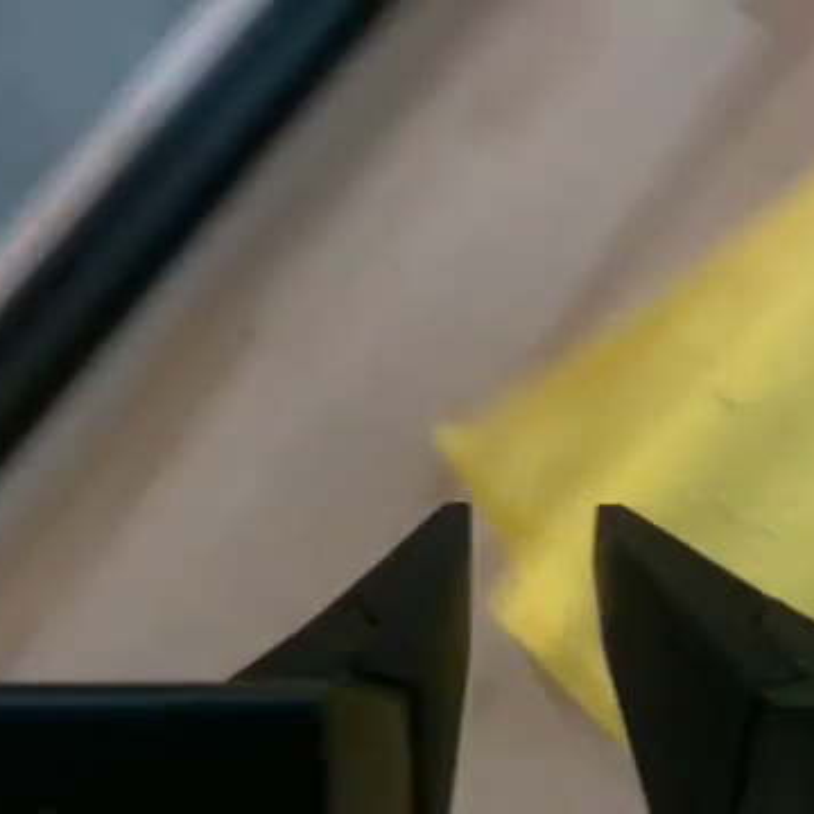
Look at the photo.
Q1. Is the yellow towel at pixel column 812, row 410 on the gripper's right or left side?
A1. right

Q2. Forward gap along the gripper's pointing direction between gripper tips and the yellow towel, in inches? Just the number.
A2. 1.6

